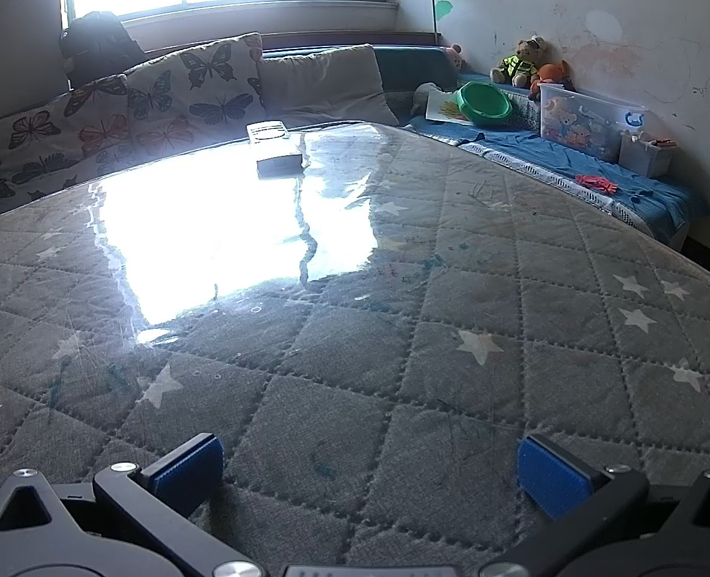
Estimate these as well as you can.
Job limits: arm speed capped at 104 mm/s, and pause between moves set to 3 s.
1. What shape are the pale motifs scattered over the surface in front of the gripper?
Five-pointed stars
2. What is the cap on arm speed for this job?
The arm speed is capped at 104 mm/s.
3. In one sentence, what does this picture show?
A gripper's open jaws with blue pads face a covered table in a room with cushions, soft toys and plastic containers in the background.
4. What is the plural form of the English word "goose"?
The plural of "goose" is "geese".
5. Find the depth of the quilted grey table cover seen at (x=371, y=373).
0.173 m
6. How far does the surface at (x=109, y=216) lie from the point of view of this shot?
0.330 m
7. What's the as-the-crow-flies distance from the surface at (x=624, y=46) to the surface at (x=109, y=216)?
2.106 m
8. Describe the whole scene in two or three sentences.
A grey, shiny covered surface fills most of the view, with bright window light reflecting off it and a small pale object near its far edge. Behind it are butterfly-patterned cushions on the left and a blue-covered seat on the right holding soft toys, a green bowl-like item and plastic boxes. Dark gripper parts with blue pads are at the bottom.
